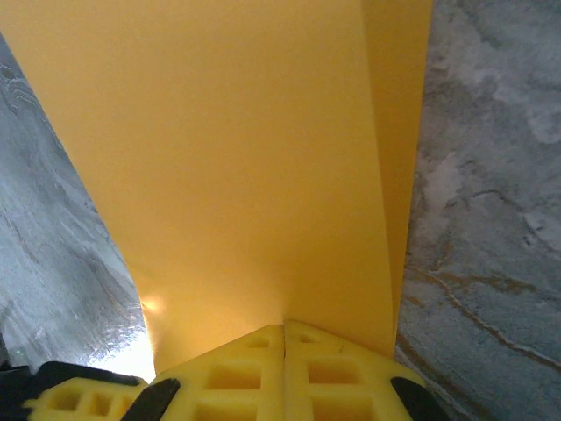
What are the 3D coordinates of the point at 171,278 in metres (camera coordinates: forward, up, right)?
(0.119, -0.024, -0.038)

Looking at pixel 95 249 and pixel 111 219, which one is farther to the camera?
pixel 95 249

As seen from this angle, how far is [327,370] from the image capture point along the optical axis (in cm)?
7.1

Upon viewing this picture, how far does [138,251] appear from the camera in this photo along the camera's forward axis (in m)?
0.127

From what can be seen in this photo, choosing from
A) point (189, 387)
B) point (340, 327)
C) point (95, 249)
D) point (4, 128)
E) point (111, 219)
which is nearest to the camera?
point (189, 387)

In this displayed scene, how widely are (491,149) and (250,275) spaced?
0.064 metres

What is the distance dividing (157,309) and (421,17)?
0.125 m

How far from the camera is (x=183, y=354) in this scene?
13.1 centimetres

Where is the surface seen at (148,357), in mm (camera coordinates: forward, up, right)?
(151, -65, -59)

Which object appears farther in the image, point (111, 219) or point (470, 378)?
point (111, 219)

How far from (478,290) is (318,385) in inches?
1.33

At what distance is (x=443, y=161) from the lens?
60 mm

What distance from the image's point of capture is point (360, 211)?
70 mm

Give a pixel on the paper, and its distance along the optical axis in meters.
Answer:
[245,158], 0.083 meters

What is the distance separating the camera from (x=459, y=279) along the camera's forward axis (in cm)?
6.4

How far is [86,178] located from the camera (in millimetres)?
134

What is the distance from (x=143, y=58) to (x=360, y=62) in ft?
0.201

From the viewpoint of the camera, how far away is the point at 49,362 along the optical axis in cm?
14.0
